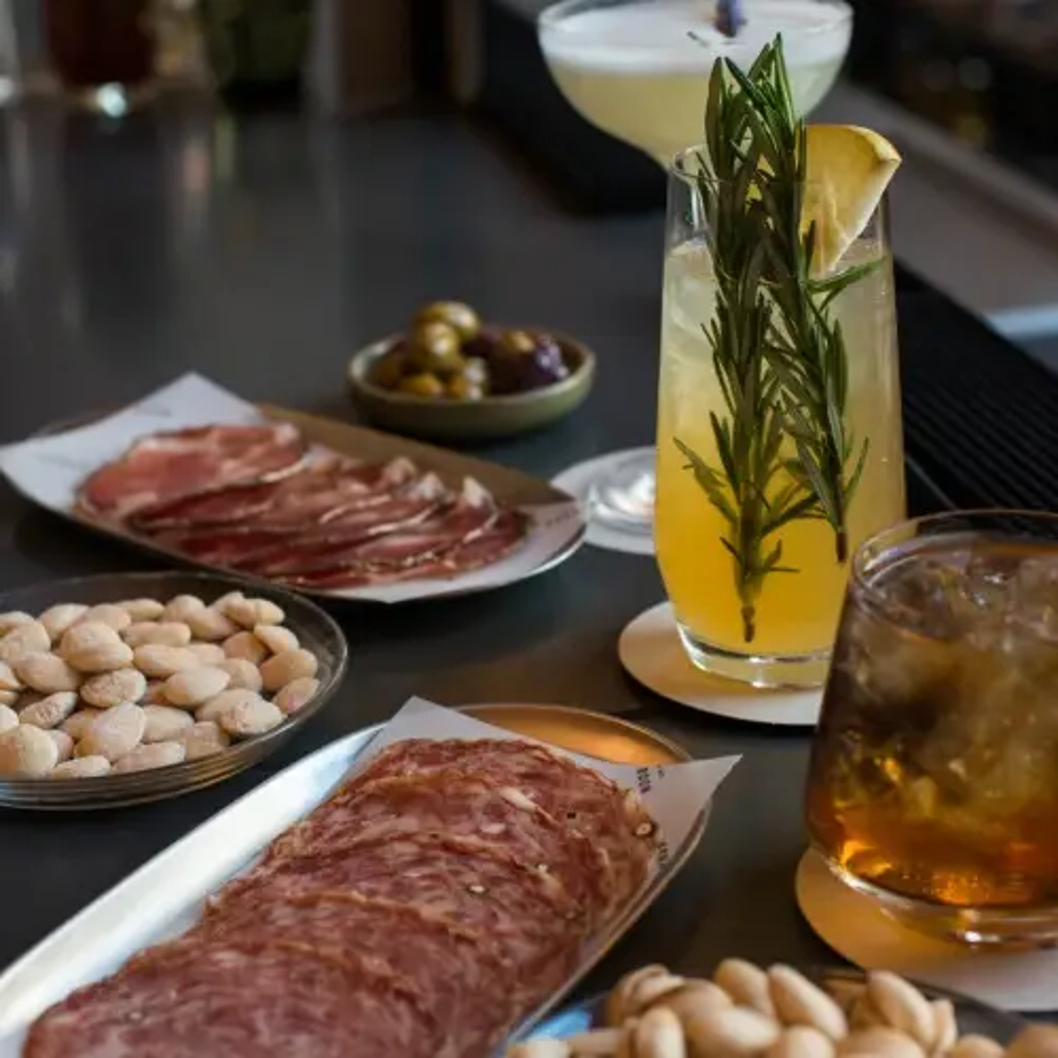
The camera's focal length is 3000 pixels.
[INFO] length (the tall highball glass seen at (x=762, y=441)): 15.1 cm
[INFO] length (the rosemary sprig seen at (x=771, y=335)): 15.8 cm
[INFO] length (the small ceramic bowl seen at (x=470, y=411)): 8.2 cm
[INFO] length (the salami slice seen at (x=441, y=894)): 8.1 cm
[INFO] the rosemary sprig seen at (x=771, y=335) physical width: 3.5 cm
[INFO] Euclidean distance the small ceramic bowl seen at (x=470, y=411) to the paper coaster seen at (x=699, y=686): 22.1 cm
